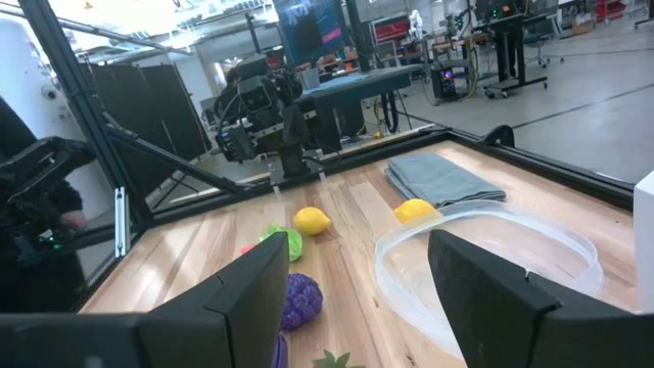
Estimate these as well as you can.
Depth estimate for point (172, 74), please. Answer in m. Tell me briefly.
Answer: 4.447 m from the camera.
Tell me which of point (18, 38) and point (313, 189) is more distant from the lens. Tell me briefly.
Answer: Point (18, 38) is further.
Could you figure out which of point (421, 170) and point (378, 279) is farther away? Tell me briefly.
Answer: Point (421, 170) is further away.
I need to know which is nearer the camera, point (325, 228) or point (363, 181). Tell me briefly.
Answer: Point (325, 228), I think.
